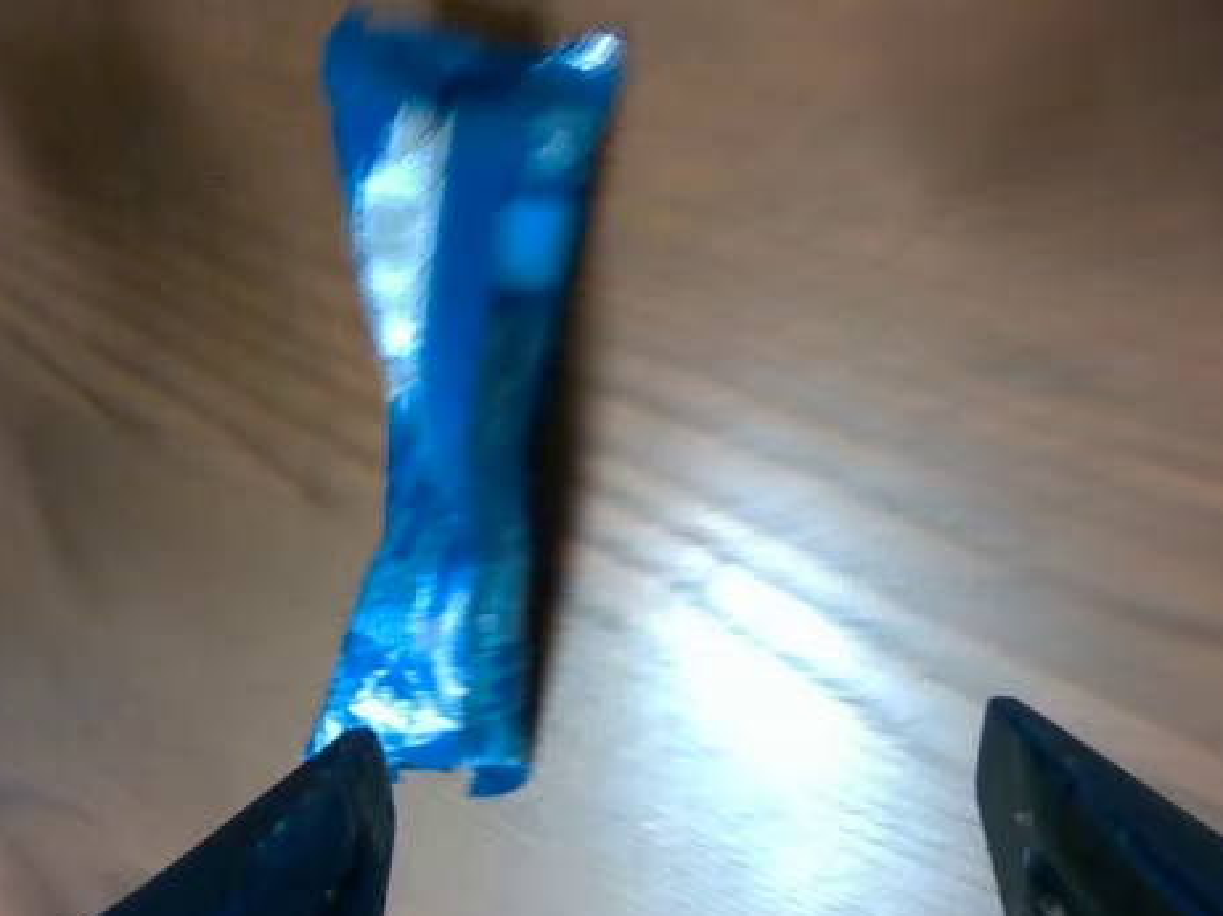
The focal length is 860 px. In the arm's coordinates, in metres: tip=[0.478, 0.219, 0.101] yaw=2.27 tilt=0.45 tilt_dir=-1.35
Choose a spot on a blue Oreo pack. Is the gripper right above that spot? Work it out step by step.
Blue Oreo pack: at (472, 117)
Where the gripper would land: (854, 529)
Offset right in the picture ≈ -0.077 m
Offset up in the picture ≈ 0.087 m
Picture right, in the arm's axes = (cos(yaw), sin(yaw)) = (cos(2.27), sin(2.27)) = (-0.644, 0.765)
Picture up, in the arm's axes = (-sin(yaw), cos(yaw)) = (-0.765, -0.644)
Move = offset right × picture right + offset up × picture up = -0.077 × (-0.644, 0.765) + 0.087 × (-0.765, -0.644) = (-0.017, -0.115) m
New position = tip + move = (0.478, 0.219) + (-0.017, -0.115) = (0.461, 0.104) m
Distance to move = √((-0.017)² + (-0.115)²) = 0.116 m
Lined up (within 0.02 m)? 0.116 ≥ 0.02, so no
